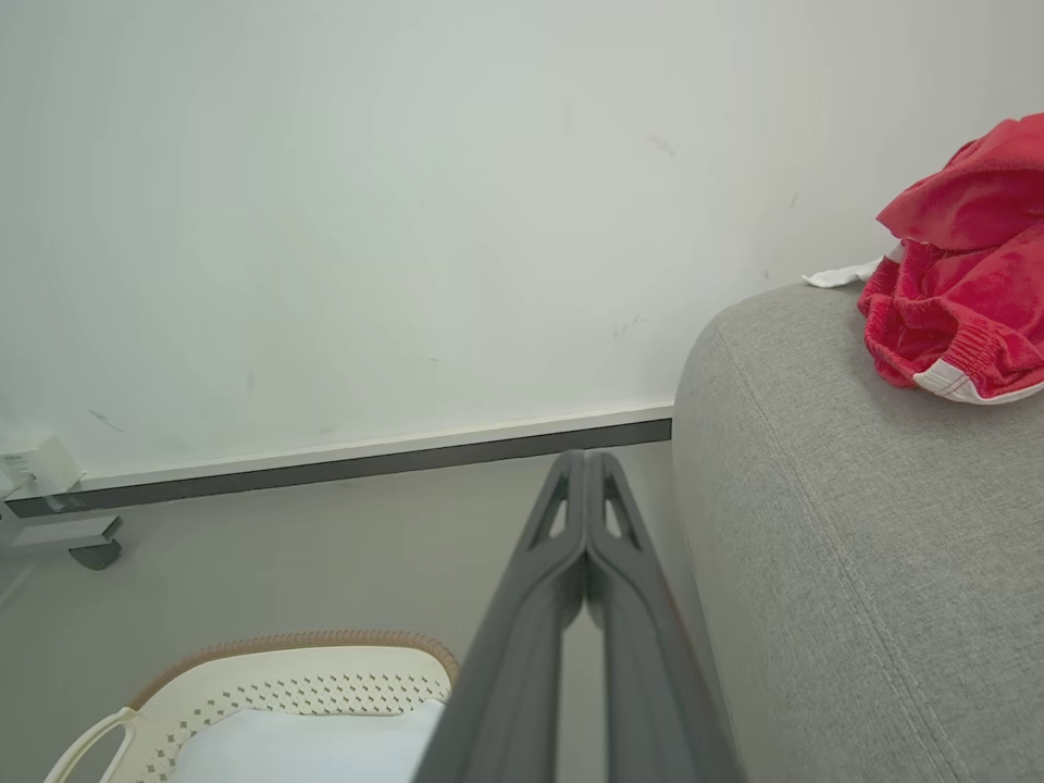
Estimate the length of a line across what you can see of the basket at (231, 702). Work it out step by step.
Actual span ≈ 28.5 cm
Opposite edges: (66, 750), (438, 642)
Span in the image = √((438 - 66)² + (750 - 642)²) = 387 px
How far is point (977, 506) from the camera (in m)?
0.239
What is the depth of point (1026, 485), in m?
0.236
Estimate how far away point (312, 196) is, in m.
0.644
